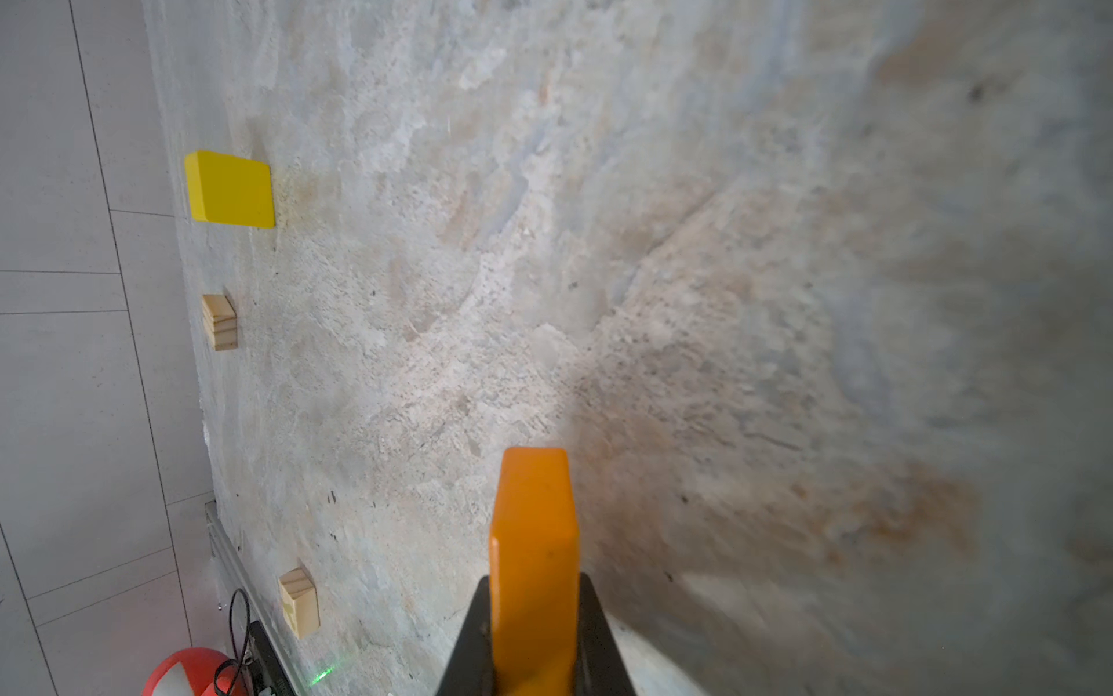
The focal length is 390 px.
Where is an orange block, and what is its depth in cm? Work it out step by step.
Location: (523, 670)
Opposite edges: (490, 571), (578, 571)
Size in the image = 578 - 490 = 88 px
Actual size: about 1.4 cm
Distance from the camera = focal length * actual size / size in the image = 390 * 1.4 / 88 = 6.2 cm
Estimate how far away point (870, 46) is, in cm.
5.4
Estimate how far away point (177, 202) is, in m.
0.380
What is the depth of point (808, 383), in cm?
6.4
